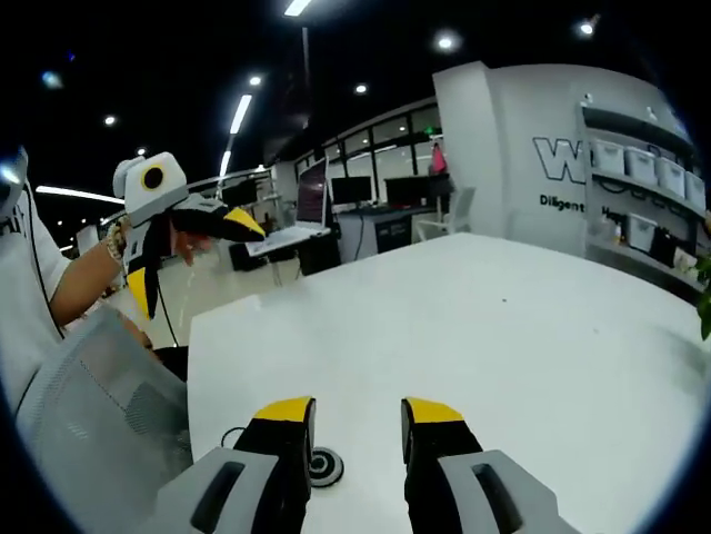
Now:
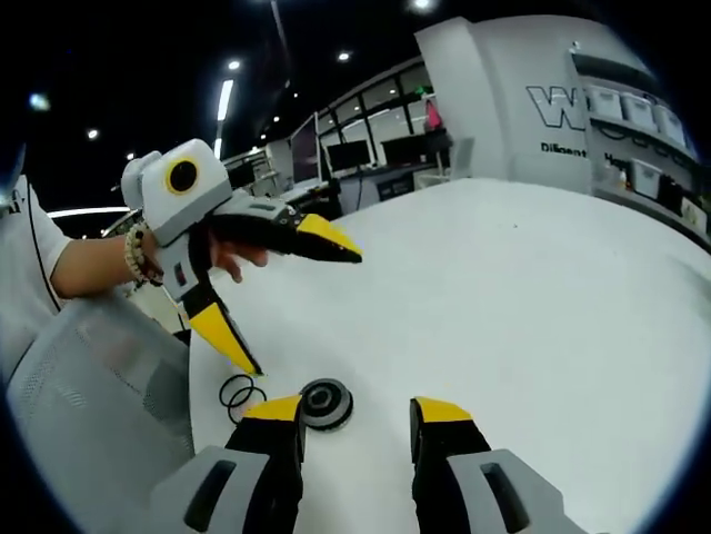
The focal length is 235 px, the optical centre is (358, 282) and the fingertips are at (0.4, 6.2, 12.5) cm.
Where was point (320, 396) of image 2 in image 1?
[318, 462]
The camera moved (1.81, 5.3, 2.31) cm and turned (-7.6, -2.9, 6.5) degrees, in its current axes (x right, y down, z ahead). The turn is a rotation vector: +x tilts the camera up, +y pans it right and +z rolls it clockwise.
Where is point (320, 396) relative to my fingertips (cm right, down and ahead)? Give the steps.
In image 1: (318, 462)
Lens distortion: significant, but it mostly cancels in the depth
Corrected for the turn = (318, 462) rotated by (7.6, 2.9, -6.5) degrees = (350, 419)
Parallax in x = 350 - 320 = 30 px
Pixels from centre = 350 - 358 = -8 px
Depth = (focal length × move right - pixels from centre × move ahead) / parallax = (235 × 1.81 - (-8) × 2.31) / 30 = (425.35 - (-18.48)) / 30 = 443.83 / 30 = 14.8 cm
Right of the camera ≈ -2.6 cm
Down from the camera ≈ 7.9 cm
From the fingertips = (right, down, depth) - fingertips = (-2.6, 7.9, 14.8) - (0.4, 6.2, 12.5) = (-3.0, 1.7, 2.3) cm
Between the fingers? no
